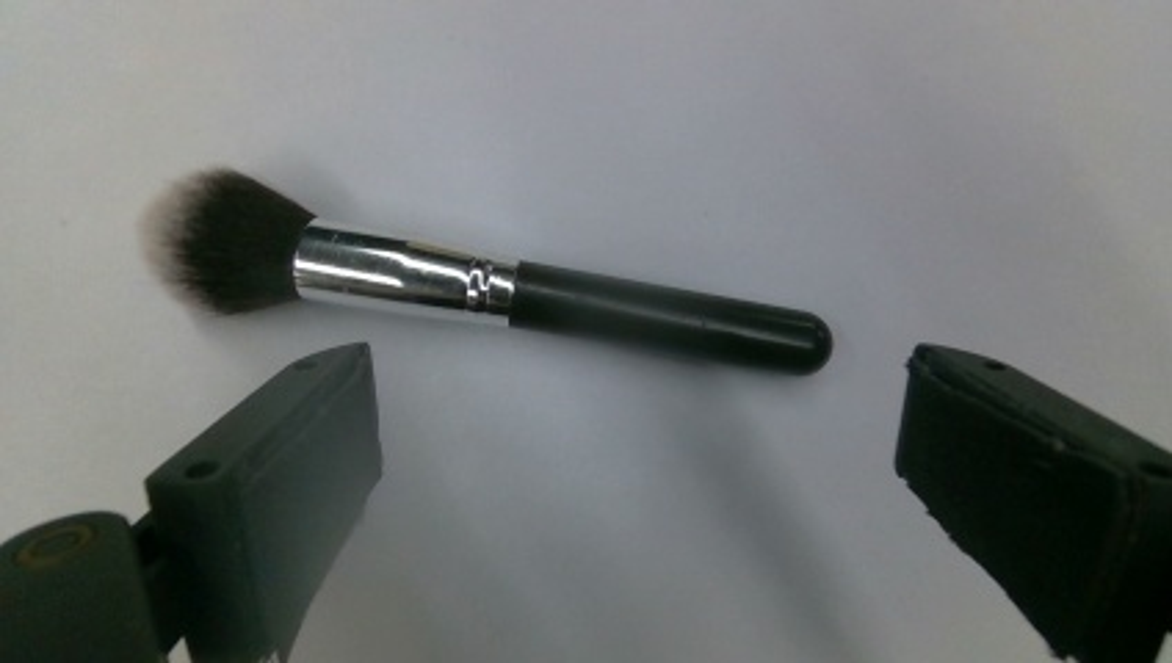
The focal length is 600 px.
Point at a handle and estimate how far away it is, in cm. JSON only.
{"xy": [570, 302], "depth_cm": 14.4}
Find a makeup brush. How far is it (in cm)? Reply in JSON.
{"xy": [247, 252], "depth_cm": 13.6}
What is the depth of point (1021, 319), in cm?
16.1
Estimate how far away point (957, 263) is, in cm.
16.2
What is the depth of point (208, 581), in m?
0.060
